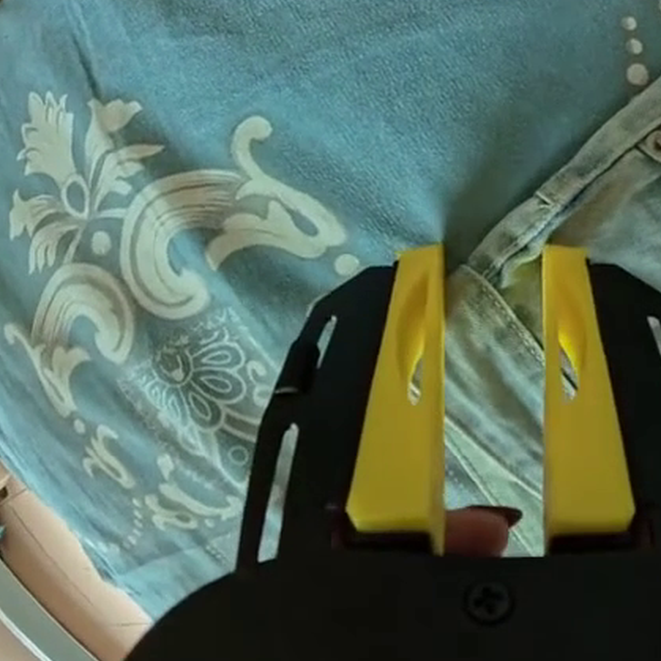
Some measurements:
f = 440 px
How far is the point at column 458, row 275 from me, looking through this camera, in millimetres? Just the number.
166
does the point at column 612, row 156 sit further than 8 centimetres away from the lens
yes
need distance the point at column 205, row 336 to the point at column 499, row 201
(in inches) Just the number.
5.8
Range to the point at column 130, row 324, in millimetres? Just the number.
226
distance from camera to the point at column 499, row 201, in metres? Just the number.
0.161
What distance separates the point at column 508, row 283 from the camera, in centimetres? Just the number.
15.8
